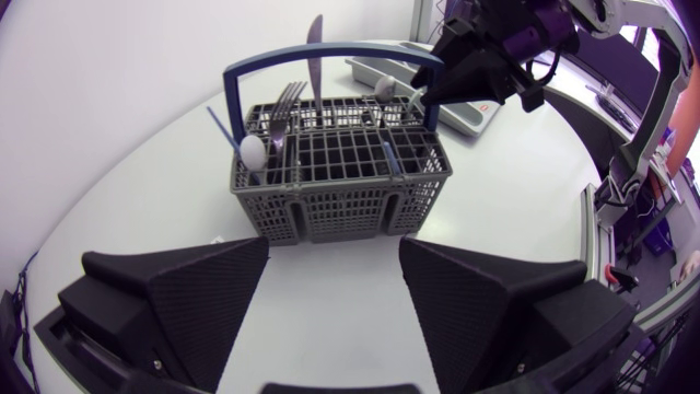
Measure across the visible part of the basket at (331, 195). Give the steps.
True size ≈ 17.8 cm
Opposite edges: (334, 97), (346, 238)
Size in the image = √((346 - 334)² + (238 - 97)²) = 142 px
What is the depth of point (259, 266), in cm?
9.7
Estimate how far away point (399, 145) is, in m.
0.262
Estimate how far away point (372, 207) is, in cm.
25.5
